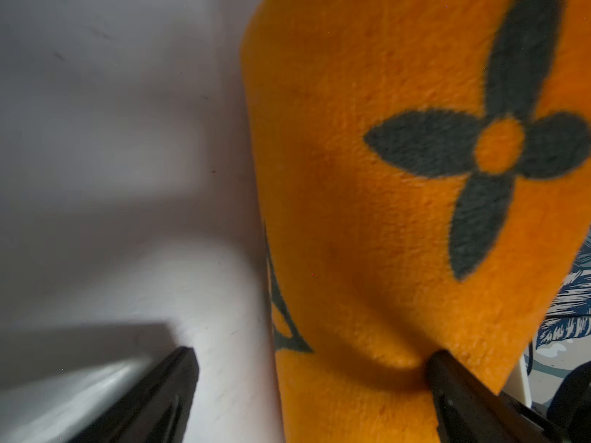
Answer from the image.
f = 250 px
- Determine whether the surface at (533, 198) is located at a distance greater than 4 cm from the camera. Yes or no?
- yes
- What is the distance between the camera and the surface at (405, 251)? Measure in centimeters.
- Estimated at 7.3 cm.
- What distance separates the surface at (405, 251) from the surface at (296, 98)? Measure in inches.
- Straight line: 2.0 in.
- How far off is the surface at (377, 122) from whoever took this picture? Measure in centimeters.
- It's roughly 6.1 cm from the lens.
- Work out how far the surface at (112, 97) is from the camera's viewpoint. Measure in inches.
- It's 3.0 in away.
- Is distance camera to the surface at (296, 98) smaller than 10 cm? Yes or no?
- yes
